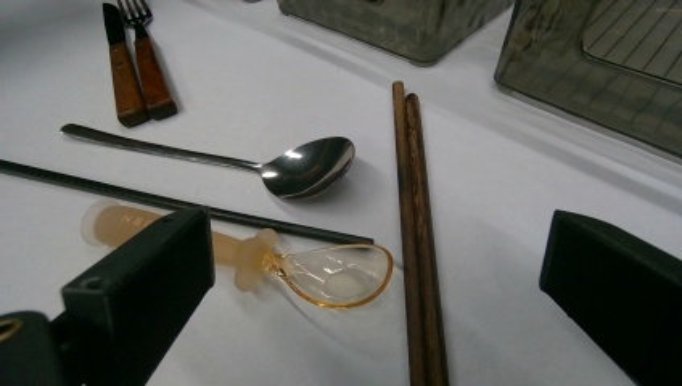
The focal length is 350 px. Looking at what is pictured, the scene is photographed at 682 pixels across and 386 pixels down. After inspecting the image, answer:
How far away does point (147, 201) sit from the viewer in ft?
0.550

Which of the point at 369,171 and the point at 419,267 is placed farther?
the point at 369,171

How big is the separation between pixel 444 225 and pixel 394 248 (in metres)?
0.023

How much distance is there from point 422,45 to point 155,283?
19.7cm

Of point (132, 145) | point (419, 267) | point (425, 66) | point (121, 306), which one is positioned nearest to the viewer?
point (121, 306)

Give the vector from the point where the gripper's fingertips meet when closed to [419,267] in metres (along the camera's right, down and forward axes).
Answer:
(0.021, 0.022, 0.021)

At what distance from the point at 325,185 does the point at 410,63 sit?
11.9cm

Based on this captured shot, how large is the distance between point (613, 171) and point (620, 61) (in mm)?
83

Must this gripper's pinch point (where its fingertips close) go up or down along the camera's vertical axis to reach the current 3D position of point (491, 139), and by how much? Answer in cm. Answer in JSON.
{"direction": "up", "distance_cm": 3.3}

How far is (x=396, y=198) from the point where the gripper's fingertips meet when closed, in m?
0.048

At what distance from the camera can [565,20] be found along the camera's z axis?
0.153 metres

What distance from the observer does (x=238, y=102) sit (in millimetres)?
213

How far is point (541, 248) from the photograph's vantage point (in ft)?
0.442

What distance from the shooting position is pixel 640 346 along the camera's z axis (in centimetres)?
6.3

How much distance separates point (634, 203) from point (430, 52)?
131mm

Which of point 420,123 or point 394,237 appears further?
point 420,123

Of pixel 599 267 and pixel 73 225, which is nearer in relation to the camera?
pixel 599 267

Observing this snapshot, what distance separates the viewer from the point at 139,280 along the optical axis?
0.061 metres

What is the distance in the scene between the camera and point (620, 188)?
149mm

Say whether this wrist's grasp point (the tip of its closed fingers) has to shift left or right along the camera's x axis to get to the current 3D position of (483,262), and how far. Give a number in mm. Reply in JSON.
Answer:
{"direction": "right", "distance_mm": 46}

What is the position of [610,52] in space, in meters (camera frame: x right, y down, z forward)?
(0.156, -0.081, 0.200)

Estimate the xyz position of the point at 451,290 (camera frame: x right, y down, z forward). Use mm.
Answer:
(41, 36, 129)

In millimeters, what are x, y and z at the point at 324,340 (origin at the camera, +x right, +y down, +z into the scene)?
(-6, 51, 121)

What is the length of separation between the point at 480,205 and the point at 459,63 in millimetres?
109

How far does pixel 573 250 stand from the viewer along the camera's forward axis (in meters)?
0.076

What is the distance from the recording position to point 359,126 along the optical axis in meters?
0.188

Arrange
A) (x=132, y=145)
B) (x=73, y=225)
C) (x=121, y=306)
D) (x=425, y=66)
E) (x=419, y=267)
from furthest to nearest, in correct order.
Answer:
1. (x=425, y=66)
2. (x=132, y=145)
3. (x=73, y=225)
4. (x=419, y=267)
5. (x=121, y=306)
